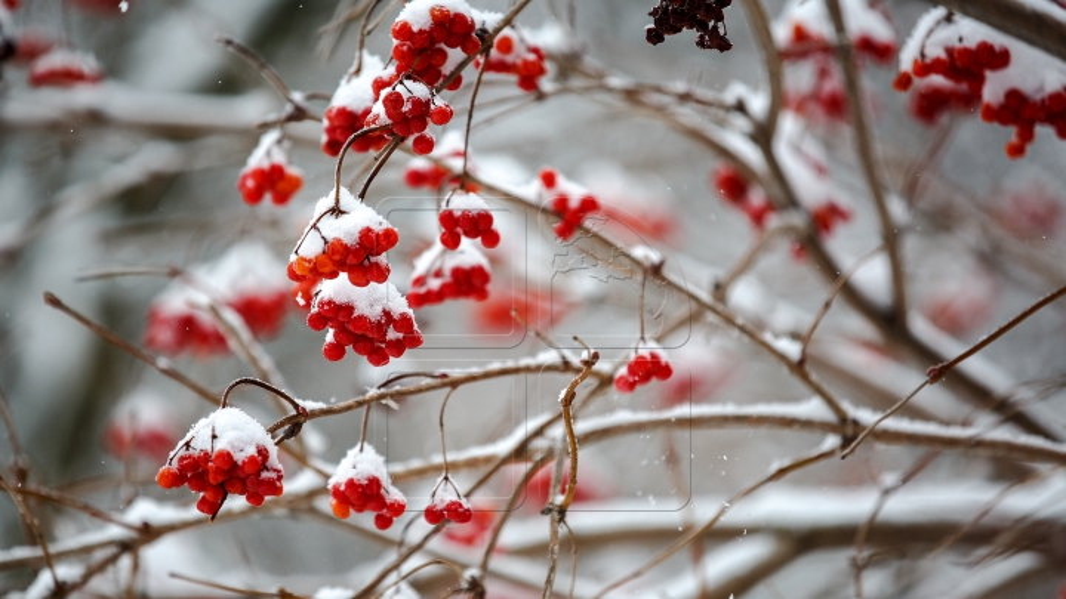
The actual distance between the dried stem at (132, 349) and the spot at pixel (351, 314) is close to 20.4 cm.
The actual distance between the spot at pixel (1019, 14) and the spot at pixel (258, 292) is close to 58.7 cm.
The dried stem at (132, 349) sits 63.6 cm from the camera.
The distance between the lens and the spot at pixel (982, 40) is 59.9 cm.
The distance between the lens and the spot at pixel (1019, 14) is 58.1 cm.
